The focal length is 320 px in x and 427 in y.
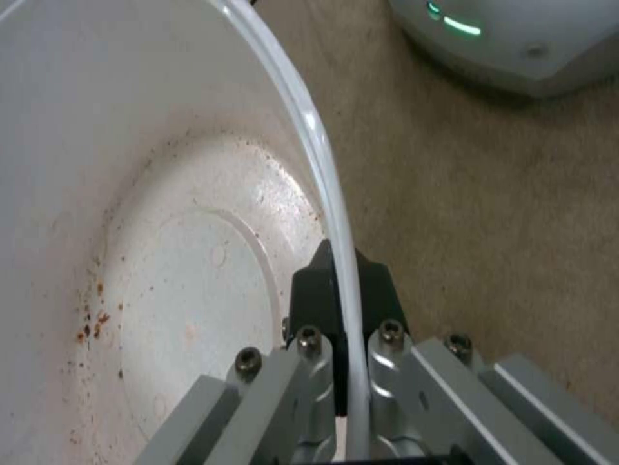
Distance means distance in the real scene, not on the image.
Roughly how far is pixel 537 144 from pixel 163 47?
0.658 m

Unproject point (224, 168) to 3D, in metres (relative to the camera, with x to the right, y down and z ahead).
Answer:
(-0.052, -0.029, 0.191)

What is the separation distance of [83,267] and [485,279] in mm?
647

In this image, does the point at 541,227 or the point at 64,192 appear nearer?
the point at 64,192

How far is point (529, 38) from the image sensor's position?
437 millimetres

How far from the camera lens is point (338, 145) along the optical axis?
0.782 m

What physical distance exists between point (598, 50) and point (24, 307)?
0.658m

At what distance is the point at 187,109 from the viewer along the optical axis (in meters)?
0.181

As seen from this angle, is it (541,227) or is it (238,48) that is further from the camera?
(541,227)

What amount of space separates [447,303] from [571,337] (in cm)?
20.5

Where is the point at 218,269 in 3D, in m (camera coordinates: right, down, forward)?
(-0.054, 0.016, 0.185)

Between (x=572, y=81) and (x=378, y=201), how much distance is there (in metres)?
0.373

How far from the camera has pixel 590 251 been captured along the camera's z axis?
0.540m

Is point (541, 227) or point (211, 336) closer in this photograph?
point (211, 336)

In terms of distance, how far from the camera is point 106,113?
17.6cm

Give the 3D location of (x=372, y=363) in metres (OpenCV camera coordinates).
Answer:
(0.018, 0.028, 0.089)

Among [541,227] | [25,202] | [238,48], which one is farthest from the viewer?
[541,227]

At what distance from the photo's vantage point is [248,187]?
0.609 feet

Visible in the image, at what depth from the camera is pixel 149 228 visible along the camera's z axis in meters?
0.200

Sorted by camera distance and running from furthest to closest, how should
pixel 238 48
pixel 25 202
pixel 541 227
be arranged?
1. pixel 541 227
2. pixel 25 202
3. pixel 238 48

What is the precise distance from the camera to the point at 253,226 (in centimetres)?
18.3

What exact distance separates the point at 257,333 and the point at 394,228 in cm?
58.8

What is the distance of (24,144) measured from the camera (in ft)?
0.532
